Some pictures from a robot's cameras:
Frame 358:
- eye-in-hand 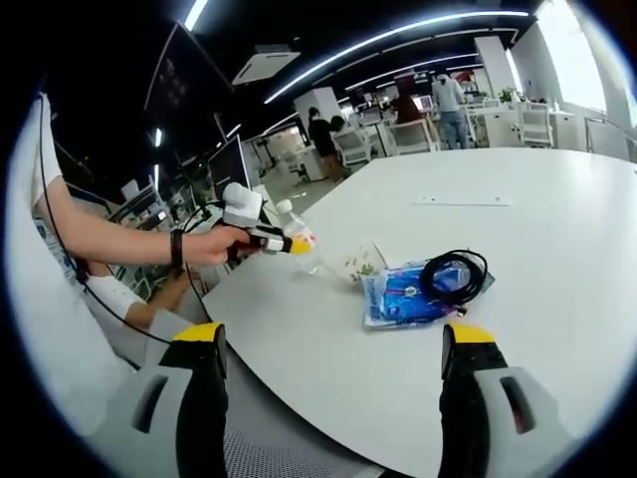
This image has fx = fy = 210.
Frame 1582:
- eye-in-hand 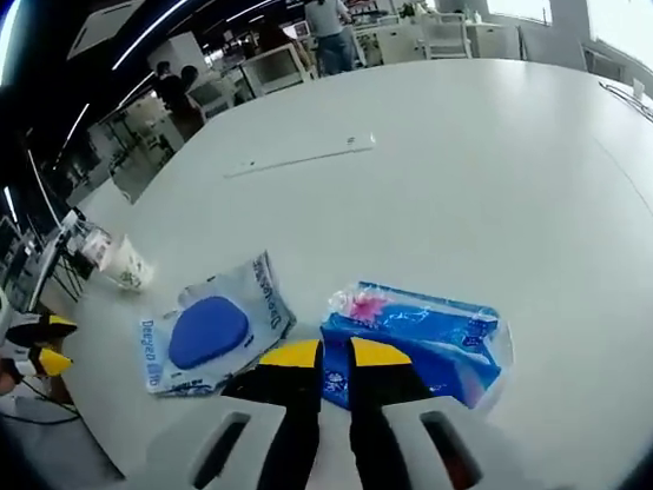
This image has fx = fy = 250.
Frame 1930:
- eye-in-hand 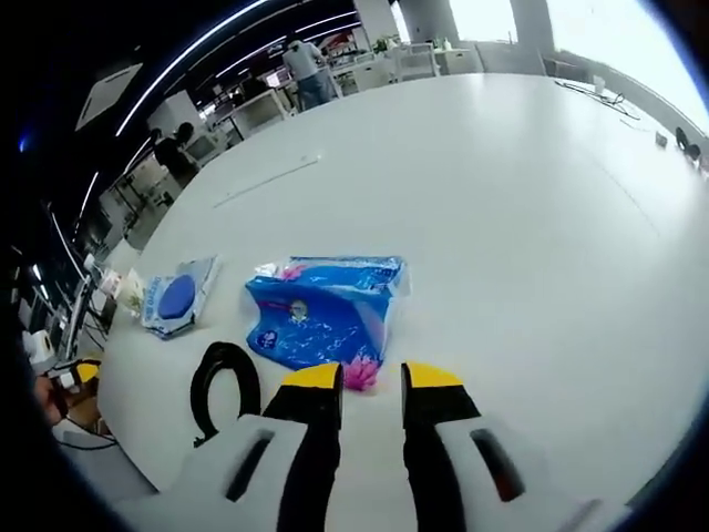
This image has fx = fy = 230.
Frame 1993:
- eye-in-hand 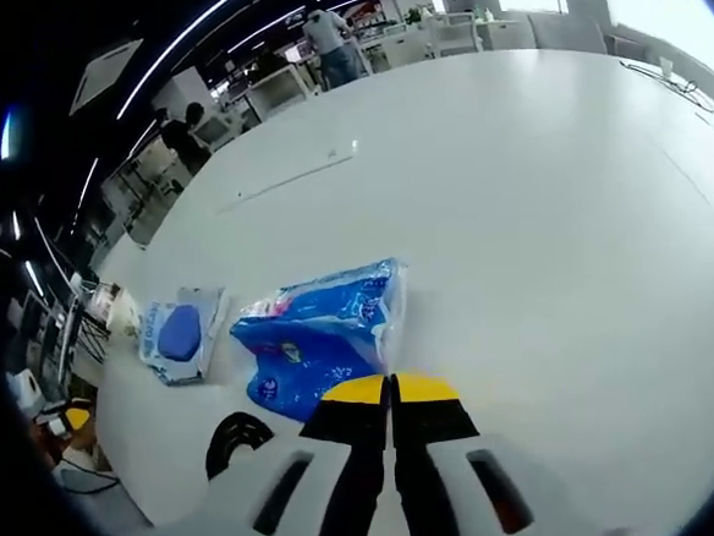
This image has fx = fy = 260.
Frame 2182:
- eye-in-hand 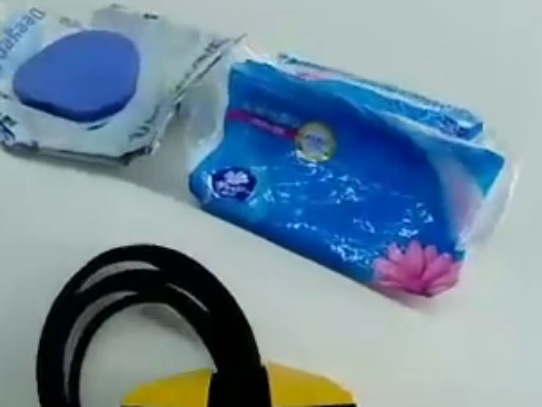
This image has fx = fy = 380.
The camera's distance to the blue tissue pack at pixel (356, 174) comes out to 15.0 centimeters.
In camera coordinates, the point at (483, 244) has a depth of 15.8 centimeters.
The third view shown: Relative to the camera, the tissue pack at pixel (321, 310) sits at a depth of 17.6 centimeters.
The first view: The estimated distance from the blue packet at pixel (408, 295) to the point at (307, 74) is 493.6 centimeters.
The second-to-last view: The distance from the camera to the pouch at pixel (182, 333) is 23.7 centimeters.
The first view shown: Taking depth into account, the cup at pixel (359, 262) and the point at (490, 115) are 310.0 centimeters apart.
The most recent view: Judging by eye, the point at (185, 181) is 18.0 centimeters from the camera.
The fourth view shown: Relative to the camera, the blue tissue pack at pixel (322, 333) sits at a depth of 14.0 centimeters.
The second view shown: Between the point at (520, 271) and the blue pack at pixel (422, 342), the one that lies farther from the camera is the point at (520, 271).
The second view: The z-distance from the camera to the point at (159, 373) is 20.5 centimeters.
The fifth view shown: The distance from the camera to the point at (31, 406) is 12.5 centimeters.
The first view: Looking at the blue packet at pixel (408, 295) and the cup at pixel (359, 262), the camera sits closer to the blue packet.
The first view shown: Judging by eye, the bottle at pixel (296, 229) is 42.4 centimeters from the camera.
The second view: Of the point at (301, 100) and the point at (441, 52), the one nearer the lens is the point at (301, 100).
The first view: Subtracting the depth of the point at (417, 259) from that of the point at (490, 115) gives 149.2 centimeters.
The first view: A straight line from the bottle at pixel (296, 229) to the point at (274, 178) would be 464.3 centimeters long.
